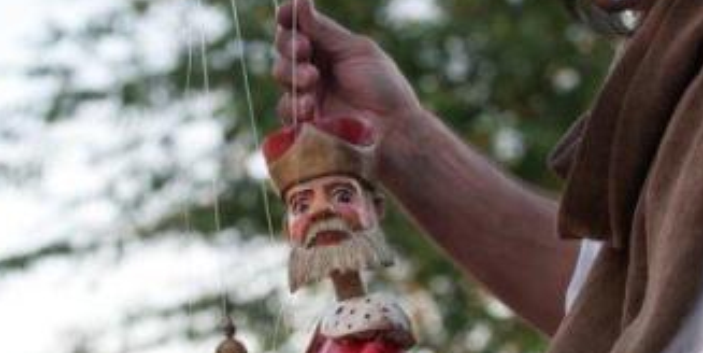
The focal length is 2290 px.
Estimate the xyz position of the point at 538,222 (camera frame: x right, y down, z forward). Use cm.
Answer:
(25, 6, 301)

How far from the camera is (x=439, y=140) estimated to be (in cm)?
302

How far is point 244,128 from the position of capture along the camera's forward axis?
1068 centimetres

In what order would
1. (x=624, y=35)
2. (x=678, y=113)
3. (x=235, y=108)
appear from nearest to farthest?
(x=678, y=113), (x=624, y=35), (x=235, y=108)

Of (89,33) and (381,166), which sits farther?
(89,33)

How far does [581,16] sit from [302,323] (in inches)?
284

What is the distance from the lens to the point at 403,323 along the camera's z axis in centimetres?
251

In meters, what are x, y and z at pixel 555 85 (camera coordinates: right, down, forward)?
(1.01, -0.45, 11.29)

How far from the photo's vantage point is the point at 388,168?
9.87ft

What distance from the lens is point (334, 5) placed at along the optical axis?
11390 millimetres

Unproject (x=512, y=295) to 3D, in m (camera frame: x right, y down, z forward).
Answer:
(0.21, 0.16, 3.04)

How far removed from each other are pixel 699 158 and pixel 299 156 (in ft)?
1.82

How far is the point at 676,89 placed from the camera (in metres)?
2.30

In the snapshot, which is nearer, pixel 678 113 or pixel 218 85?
pixel 678 113

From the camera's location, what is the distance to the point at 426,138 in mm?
2997

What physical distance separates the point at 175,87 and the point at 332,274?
9.10 m

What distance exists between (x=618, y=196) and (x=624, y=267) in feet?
0.33

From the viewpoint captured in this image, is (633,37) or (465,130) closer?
(633,37)

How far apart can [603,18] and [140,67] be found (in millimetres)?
9115

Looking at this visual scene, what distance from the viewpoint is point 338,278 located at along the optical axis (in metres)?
2.58

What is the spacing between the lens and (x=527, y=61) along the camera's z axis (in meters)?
11.0

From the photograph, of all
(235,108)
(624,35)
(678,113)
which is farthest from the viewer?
(235,108)

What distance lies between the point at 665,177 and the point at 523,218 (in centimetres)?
78
